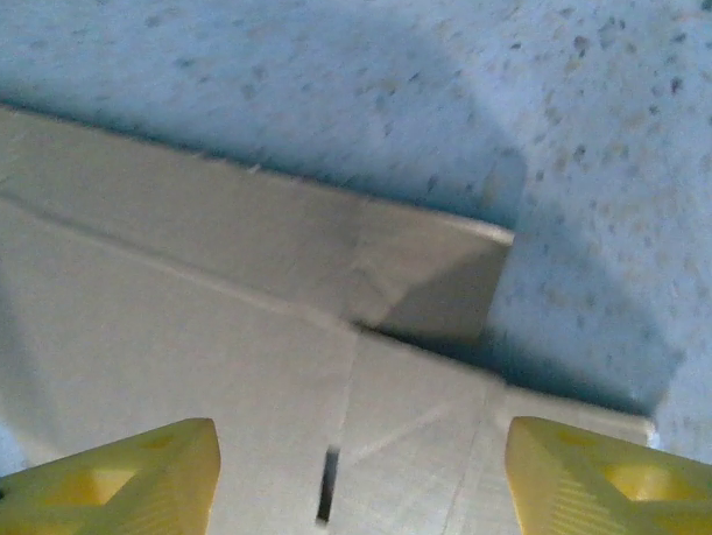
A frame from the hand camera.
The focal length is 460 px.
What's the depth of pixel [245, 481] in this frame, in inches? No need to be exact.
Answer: approx. 8 inches
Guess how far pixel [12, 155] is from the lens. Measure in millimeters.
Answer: approx. 195 millimeters
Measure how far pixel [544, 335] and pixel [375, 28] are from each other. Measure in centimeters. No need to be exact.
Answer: approx. 9 centimeters
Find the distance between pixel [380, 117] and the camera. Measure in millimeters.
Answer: approx. 122 millimeters
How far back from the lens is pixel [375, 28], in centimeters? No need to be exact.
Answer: approx. 11 centimeters
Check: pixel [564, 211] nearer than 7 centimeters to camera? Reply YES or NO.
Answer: NO
